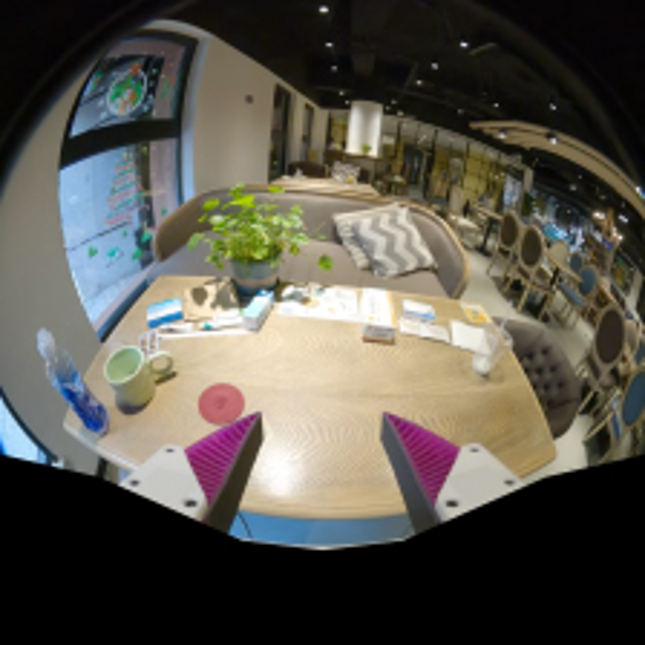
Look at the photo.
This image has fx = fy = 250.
camera to the pale green cup at <128, 370> distance pls
I need it in centimeters.
About 40.6 centimeters.
quick check: the spot at <151, 352> or the spot at <352, 116> closer to cam?
The spot at <151, 352>.
quick check: the spot at <326, 174> or the wooden table at <332, 390> closer to cam?
The wooden table at <332, 390>.
Out of the spot at <467, 370> and the round pink coaster at <220, 401>, which is closer in?
The round pink coaster at <220, 401>.
Quick check: how far is the round pink coaster at <220, 401> from the wooden table at <332, 390> in centimeters?
About 21.5 centimeters.
Camera distance of the spot at <326, 128> in centimeters?
About 467.3 centimeters.
Which is the more distant of the spot at <323, 338> and the spot at <174, 194>?
The spot at <174, 194>.
Tell me the distance between the pale green cup at <128, 370> and the spot at <467, 370>. I need it in centimeters.
About 78.5 centimeters.
